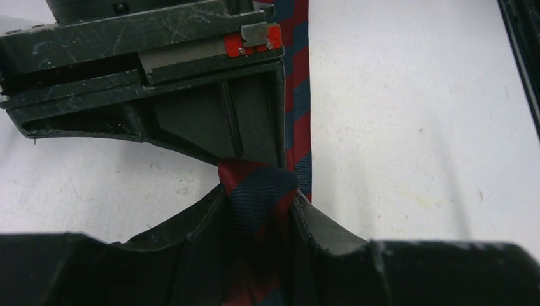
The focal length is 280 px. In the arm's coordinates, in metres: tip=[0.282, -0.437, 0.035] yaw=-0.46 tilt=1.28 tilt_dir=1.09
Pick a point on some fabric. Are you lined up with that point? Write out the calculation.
Fabric: pixel (261, 186)
Going straight down, the gripper lands at: (259, 187)
Offset right in the image ~ 0.000 m
Offset up in the image ~ -0.007 m
Image right, in the arm's axes = (cos(yaw), sin(yaw)) = (cos(-0.46), sin(-0.46)) = (0.896, -0.444)
Image up, in the arm's axes = (-sin(yaw), cos(yaw)) = (0.444, 0.896)
Move = offset right * image right + offset up * image up = 0.000 * (0.896, -0.444) + (-0.007) * (0.444, 0.896) = (-0.003, -0.006) m
Target = tip + move = (0.282, -0.437) + (-0.003, -0.006) = (0.279, -0.443) m
Length of the move = sqrt((-0.003)**2 + (-0.006)**2) = 0.007 m
Lined up (within 0.02 m)? 0.007 < 0.02, so yes
